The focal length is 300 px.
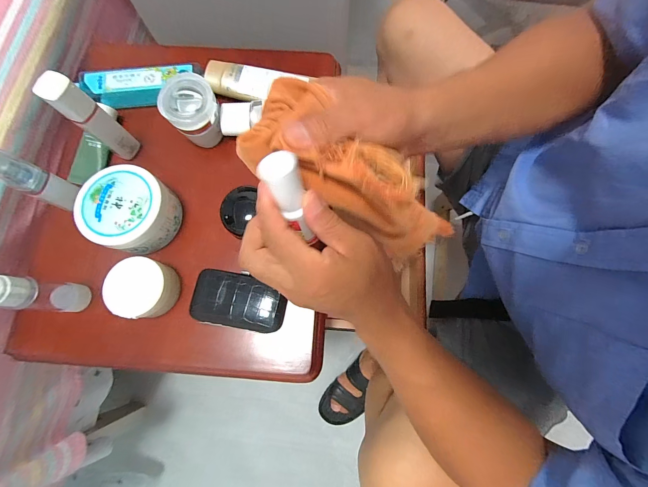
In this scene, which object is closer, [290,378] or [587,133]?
[587,133]

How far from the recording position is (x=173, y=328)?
0.358 meters

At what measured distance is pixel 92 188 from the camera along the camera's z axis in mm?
340

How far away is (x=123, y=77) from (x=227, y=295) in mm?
327

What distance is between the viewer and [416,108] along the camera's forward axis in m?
0.242

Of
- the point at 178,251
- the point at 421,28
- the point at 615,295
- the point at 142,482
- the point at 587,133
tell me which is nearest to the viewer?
the point at 615,295

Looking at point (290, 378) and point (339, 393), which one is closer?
point (290, 378)

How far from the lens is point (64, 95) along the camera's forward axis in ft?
0.997

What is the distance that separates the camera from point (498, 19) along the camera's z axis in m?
0.930

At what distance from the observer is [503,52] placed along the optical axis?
0.279 m

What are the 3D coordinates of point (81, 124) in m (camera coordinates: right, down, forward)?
(-0.268, -0.132, 0.332)

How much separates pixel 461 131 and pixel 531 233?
0.426 feet

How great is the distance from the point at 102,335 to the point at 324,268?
0.307 m

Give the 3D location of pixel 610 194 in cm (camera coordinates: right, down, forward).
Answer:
(22.1, -3.8, 23.1)

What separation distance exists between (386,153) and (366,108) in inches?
1.46

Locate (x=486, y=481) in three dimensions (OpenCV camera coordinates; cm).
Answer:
(13.4, 19.6, 24.6)

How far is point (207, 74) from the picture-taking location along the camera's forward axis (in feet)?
1.364

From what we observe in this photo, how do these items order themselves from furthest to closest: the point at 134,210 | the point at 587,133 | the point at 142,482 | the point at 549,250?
the point at 142,482, the point at 134,210, the point at 549,250, the point at 587,133

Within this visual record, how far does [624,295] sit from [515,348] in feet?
0.670

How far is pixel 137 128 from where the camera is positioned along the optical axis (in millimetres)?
425

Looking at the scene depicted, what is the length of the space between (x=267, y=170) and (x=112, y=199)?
23.8 centimetres

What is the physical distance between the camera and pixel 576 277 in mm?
258

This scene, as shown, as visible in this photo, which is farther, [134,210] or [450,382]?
[134,210]
